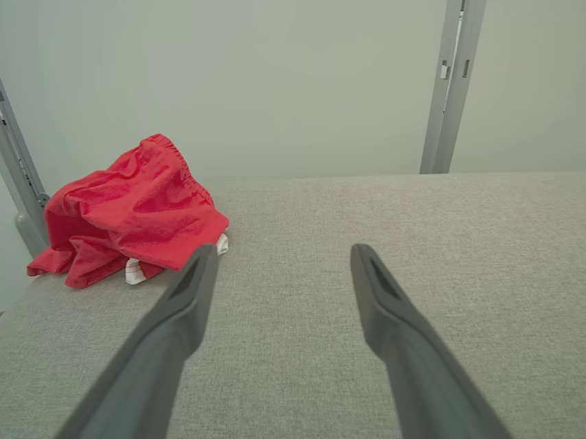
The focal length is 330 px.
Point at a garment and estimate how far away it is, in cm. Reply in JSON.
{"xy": [136, 211], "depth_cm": 28.9}
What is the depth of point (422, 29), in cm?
65.7
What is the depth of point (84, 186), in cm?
30.1
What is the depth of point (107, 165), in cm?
81.8
